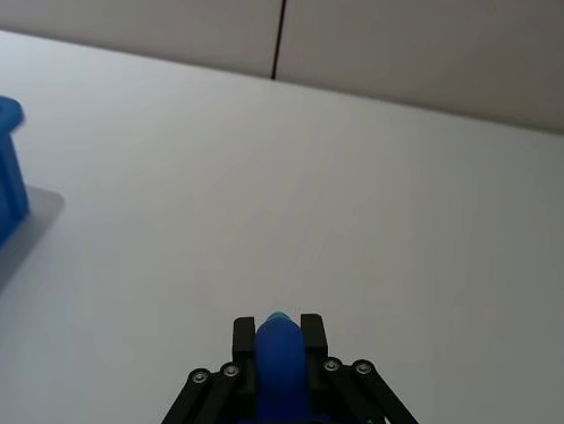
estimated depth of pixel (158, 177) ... 32.4 centimetres
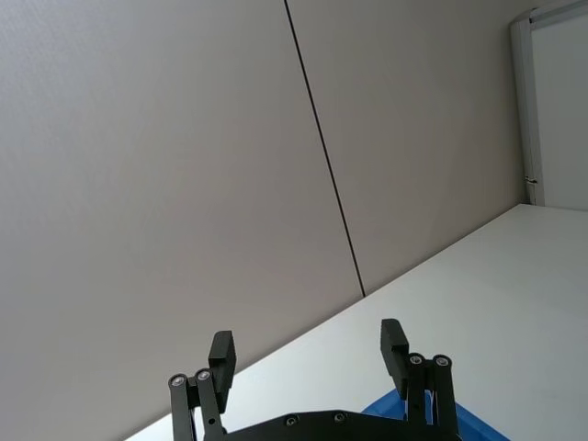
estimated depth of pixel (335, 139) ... 54.2 centimetres
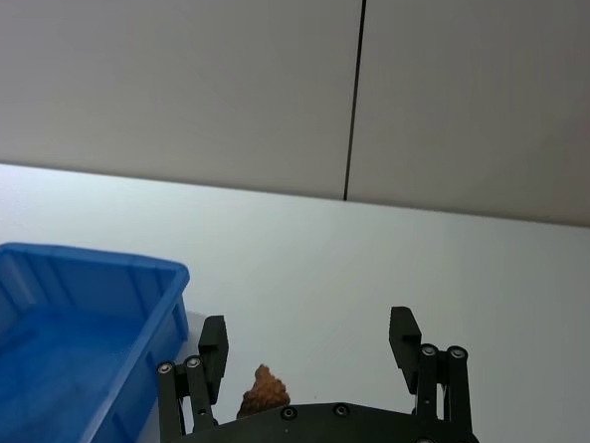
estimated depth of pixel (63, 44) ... 49.0 centimetres
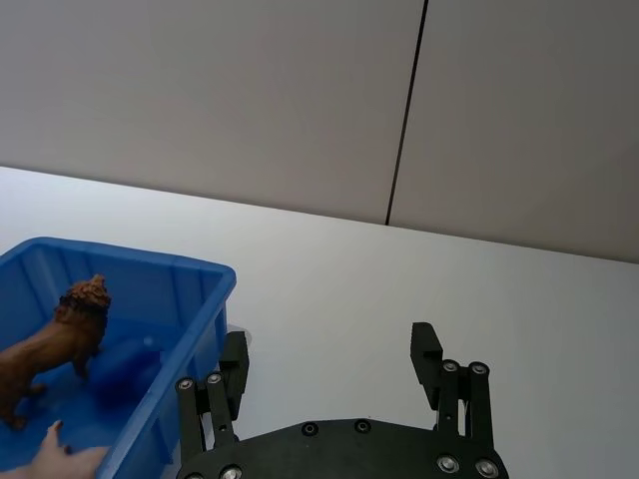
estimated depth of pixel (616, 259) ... 49.2 centimetres
